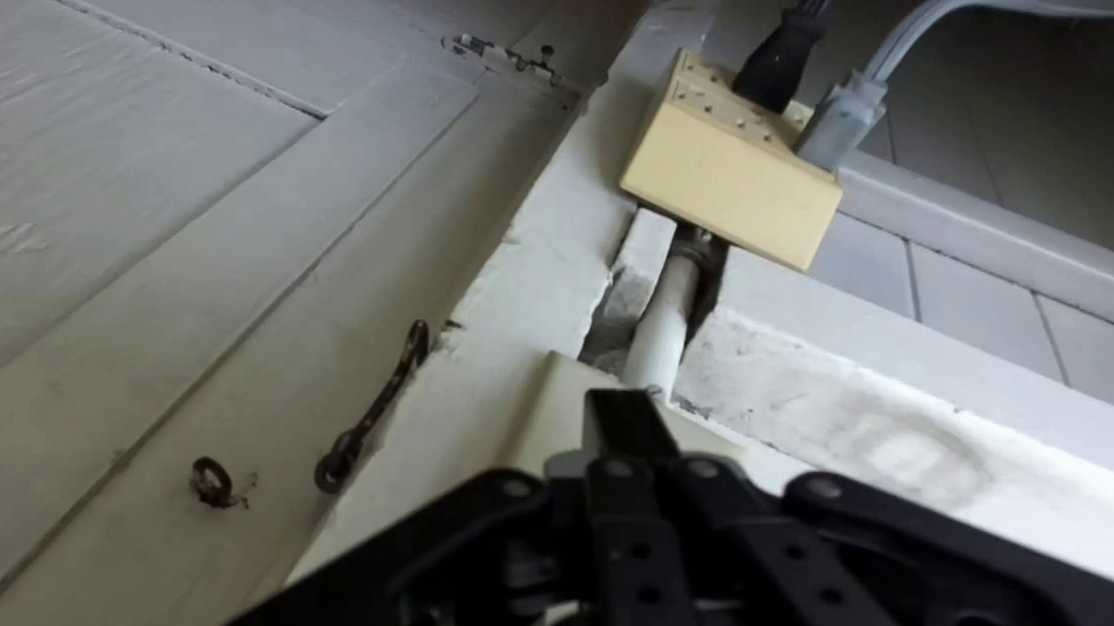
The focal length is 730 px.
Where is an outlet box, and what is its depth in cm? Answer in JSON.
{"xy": [717, 170], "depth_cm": 30.2}
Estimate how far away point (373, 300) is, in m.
0.320
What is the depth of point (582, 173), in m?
0.320
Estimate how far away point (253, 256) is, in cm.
31.3
